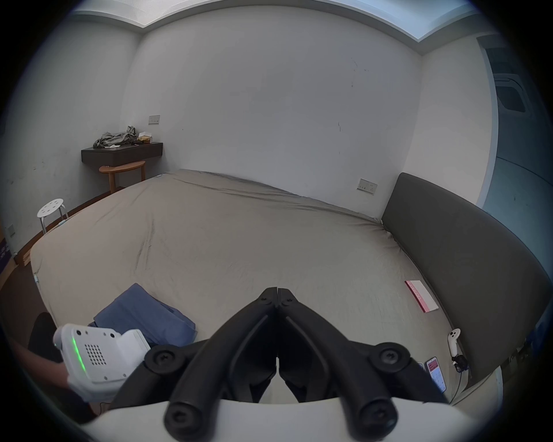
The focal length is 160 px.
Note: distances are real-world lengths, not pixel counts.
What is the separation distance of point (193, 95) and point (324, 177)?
1407 millimetres

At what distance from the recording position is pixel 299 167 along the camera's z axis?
1.284m

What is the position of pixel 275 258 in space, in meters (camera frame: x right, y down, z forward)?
(-0.003, 0.140, 0.606)

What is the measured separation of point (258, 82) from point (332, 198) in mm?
1169

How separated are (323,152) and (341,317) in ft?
3.830

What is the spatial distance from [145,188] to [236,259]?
0.870 metres

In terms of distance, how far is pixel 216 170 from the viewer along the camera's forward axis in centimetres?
137.9

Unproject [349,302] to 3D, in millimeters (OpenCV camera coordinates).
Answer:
(250, 276, 478)

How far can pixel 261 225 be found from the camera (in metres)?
0.800

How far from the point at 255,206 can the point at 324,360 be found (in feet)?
3.147

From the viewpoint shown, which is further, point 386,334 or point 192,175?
point 192,175

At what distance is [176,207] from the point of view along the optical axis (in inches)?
29.82

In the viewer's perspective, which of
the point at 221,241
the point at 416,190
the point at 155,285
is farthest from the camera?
the point at 416,190

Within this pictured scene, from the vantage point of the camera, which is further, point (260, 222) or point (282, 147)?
point (282, 147)

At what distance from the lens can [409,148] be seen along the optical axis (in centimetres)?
103.8

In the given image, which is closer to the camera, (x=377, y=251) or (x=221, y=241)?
(x=221, y=241)

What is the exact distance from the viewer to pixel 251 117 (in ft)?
3.765

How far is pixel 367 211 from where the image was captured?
136.2 cm

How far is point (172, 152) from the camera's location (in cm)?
134.3

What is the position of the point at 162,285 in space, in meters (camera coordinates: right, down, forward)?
(-0.323, 0.183, 0.373)

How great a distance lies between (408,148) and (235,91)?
1564mm

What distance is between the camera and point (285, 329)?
0.078m

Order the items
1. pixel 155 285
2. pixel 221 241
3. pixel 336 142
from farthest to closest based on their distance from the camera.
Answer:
pixel 336 142 → pixel 221 241 → pixel 155 285
